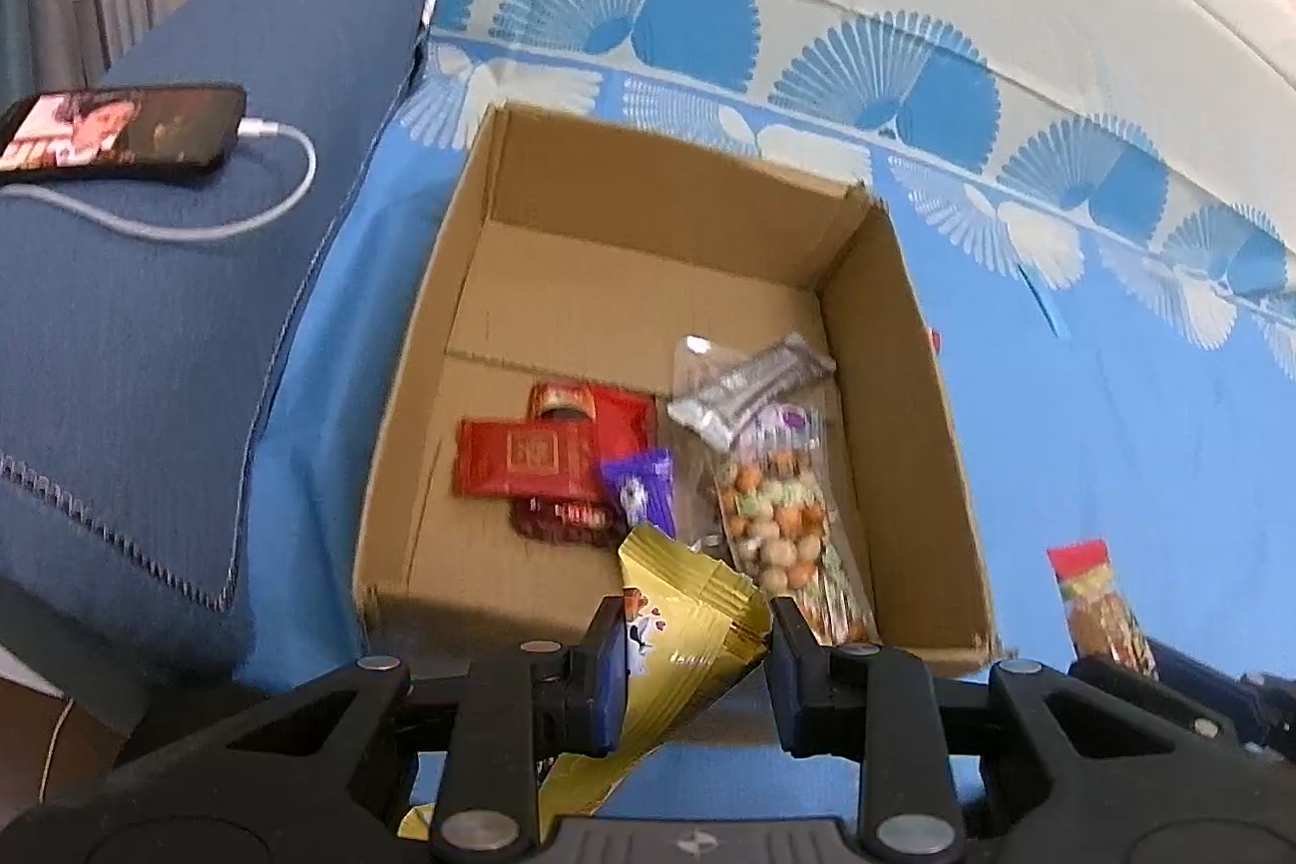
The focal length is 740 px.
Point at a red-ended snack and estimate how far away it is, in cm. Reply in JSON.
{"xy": [503, 458], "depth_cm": 38.6}
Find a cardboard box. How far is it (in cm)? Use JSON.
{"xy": [586, 246], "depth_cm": 52.3}
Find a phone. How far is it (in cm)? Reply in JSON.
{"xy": [160, 134], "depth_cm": 28.0}
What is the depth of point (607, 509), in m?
0.395
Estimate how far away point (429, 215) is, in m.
0.535
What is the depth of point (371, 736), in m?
0.073
